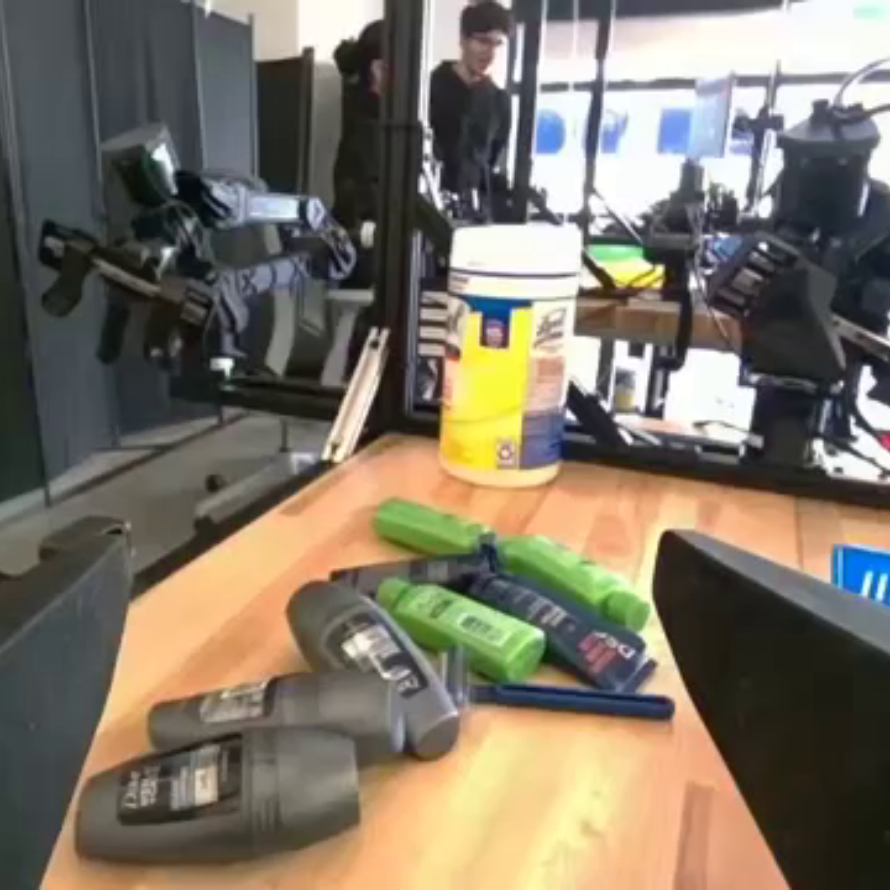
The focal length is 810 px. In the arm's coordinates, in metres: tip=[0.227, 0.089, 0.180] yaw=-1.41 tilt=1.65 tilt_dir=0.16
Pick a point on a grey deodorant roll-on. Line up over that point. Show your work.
Grey deodorant roll-on: pixel (347, 703)
Where the gripper would land: below the picture
Offset right in the picture ≈ -0.009 m
Offset up in the picture ≈ 0.197 m
Picture right, in the arm's axes = (cos(yaw), sin(yaw)) = (cos(-1.41), sin(-1.41)) = (0.160, -0.987)
Picture up, in the arm's axes = (-sin(yaw), cos(yaw)) = (0.987, 0.160)
Move = offset right * picture right + offset up * picture up = -0.009 * (0.160, -0.987) + 0.197 * (0.987, 0.160) = (0.193, 0.040) m
New position = tip + move = (0.227, 0.089) + (0.193, 0.040) = (0.420, 0.129) m
Distance to move = sqrt(0.193^2 + 0.040^2) = 0.197 m
Lined up to begin with (within 0.02 m)? 0.197 >= 0.02, so no
